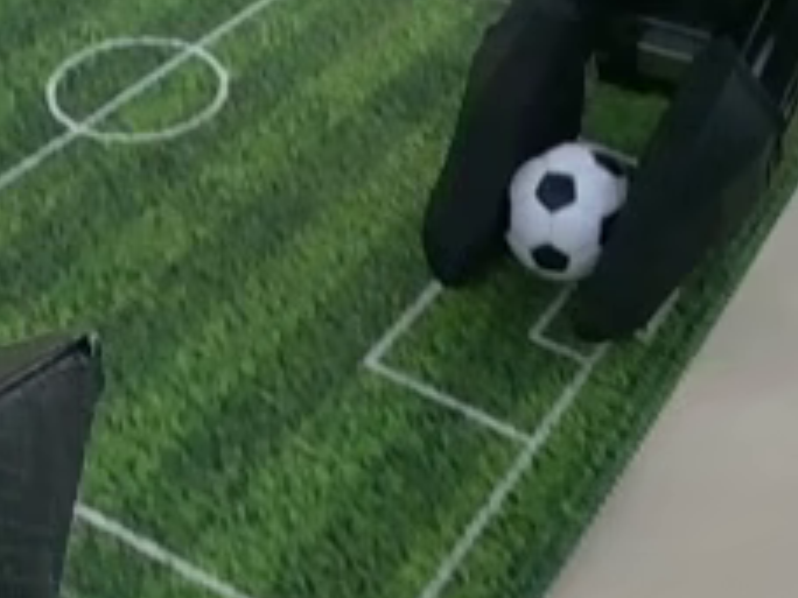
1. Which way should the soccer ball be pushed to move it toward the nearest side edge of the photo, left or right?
right
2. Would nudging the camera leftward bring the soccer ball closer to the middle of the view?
no
